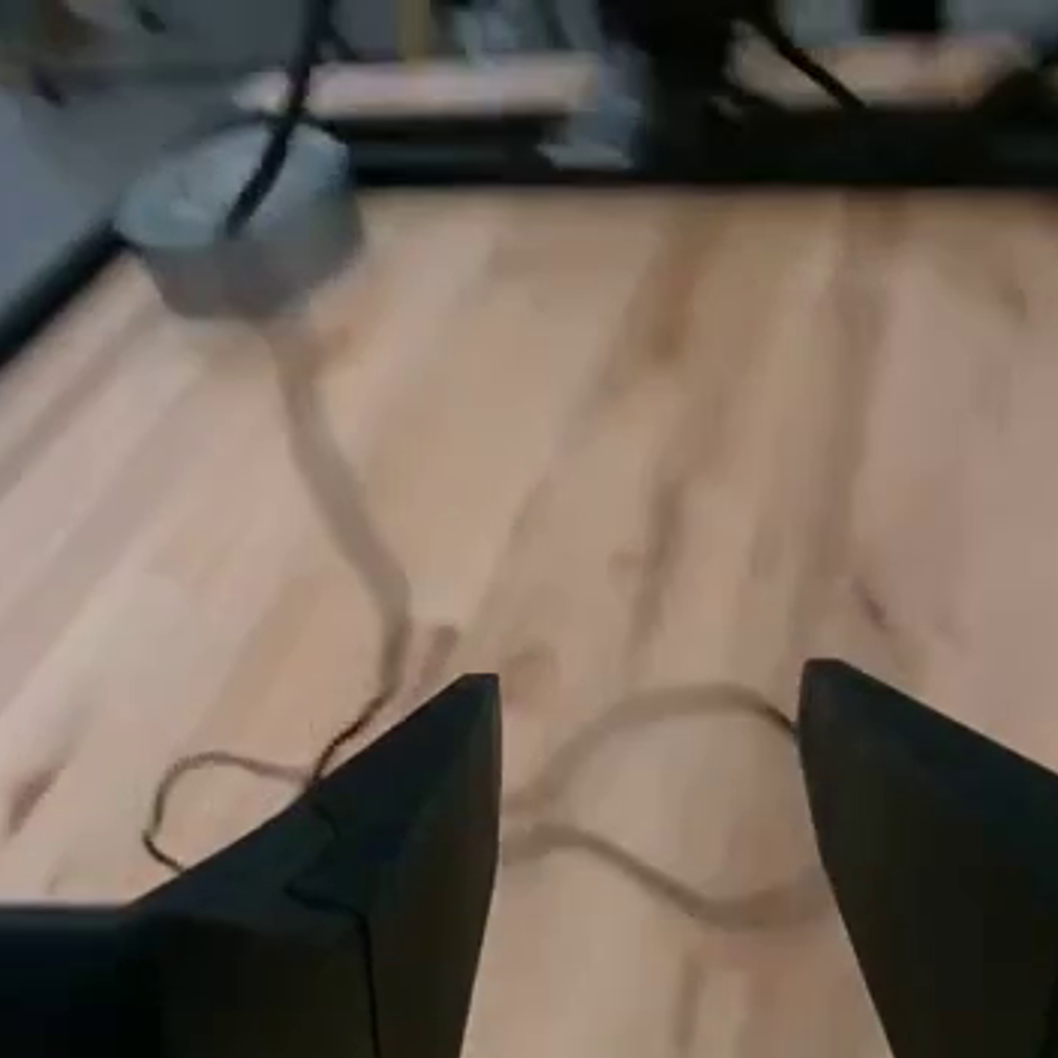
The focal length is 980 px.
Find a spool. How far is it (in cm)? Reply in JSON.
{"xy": [244, 272], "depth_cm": 54.3}
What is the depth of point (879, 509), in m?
0.382
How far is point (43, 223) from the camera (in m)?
2.426
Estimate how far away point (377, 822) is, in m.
0.069
